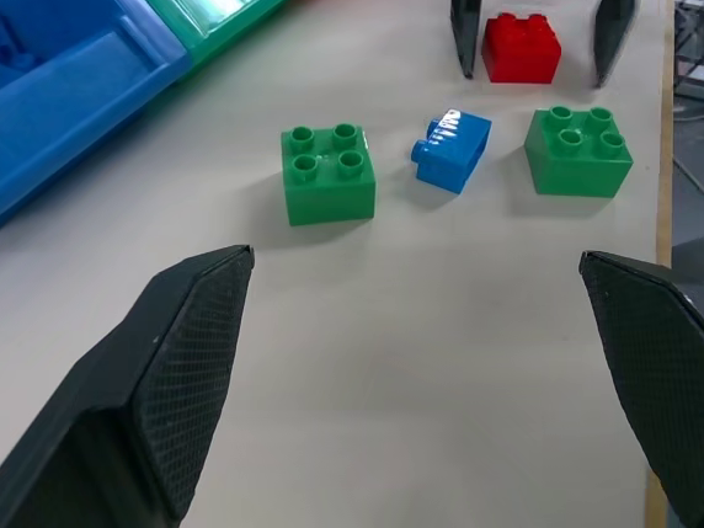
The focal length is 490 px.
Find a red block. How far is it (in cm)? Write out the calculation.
Location: (522, 51)
Edge pixels: (483, 47), (560, 49)
Apparent span = sqrt((560 - 483)^2 + (49 - 47)^2) = 77 px
Real span: about 3.9 cm
Depth = focal length * real span / apparent span = 490 * 3.9 / 77 = 24.8 cm
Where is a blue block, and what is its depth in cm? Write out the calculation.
Location: (448, 155)
Edge pixels: (426, 136), (477, 161)
Apparent span = sqrt((477 - 426)^2 + (161 - 136)^2) = 57 px
Real span: about 2.2 cm
Depth = focal length * real span / apparent span = 490 * 2.2 / 57 = 18.9 cm
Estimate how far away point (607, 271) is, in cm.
9.3
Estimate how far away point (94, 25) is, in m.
0.19
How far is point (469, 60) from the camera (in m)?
0.24
